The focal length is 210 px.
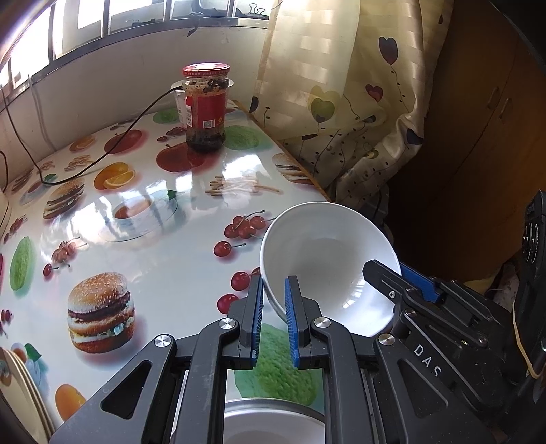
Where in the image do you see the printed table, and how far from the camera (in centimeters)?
(143, 239), 20.2 centimeters

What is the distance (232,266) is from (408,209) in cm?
83.8

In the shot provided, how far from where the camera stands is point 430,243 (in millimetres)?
697

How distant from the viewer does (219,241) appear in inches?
8.54

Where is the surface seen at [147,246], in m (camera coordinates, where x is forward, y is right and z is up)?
(0.199, -0.134, -0.019)

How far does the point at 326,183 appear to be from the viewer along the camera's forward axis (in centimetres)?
45.6

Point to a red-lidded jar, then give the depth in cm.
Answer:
[205, 106], 24.1 cm

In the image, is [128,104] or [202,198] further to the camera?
[128,104]

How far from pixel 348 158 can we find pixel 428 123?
1.645ft

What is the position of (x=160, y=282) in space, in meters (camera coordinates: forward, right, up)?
(0.180, -0.108, -0.053)

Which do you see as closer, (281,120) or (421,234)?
(281,120)

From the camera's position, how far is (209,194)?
0.255 m

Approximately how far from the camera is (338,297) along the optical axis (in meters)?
0.162

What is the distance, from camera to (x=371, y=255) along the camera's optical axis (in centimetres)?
16.6

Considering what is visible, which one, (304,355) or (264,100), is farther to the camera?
(264,100)

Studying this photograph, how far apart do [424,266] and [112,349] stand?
1.032m

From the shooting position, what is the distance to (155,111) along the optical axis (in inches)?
15.15

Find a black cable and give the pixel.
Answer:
[108,152]

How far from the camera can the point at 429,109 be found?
52.7cm

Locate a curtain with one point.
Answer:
(341, 95)

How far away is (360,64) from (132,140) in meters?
0.523

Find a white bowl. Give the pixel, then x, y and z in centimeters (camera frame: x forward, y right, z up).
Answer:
[327,259], at (17.4, 4.8, -2.6)
